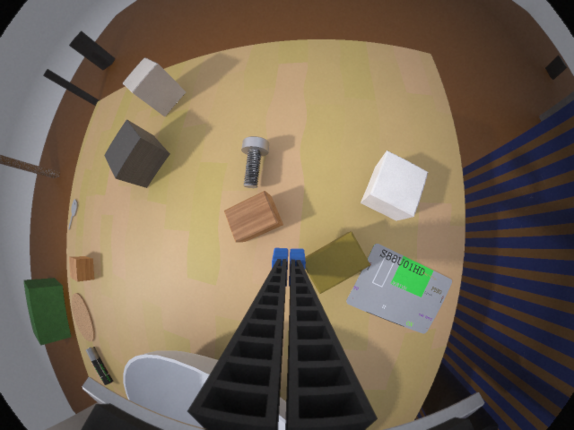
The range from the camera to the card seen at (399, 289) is 146 mm.
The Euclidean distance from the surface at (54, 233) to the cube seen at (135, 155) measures 2656 mm.
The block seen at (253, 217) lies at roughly 151 mm from the camera.
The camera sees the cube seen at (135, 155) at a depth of 159 mm.
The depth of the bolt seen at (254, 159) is 162 mm.
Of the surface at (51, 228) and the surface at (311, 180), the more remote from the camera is the surface at (51, 228).
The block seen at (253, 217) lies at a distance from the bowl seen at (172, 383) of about 217 mm.
